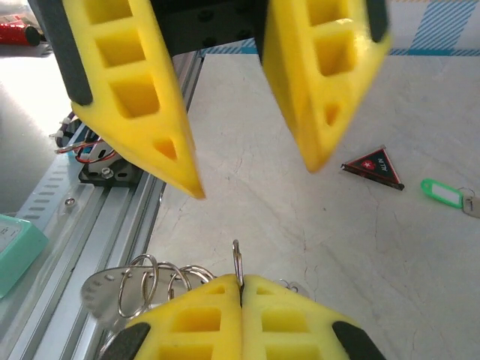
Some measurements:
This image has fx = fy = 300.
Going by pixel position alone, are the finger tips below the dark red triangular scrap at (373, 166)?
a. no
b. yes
b
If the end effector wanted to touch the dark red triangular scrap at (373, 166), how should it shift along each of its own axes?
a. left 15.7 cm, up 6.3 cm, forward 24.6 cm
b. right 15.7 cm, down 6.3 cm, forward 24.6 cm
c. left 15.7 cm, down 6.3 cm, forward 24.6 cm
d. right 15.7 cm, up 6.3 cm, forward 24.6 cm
b
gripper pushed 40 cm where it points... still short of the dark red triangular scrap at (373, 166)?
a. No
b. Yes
a
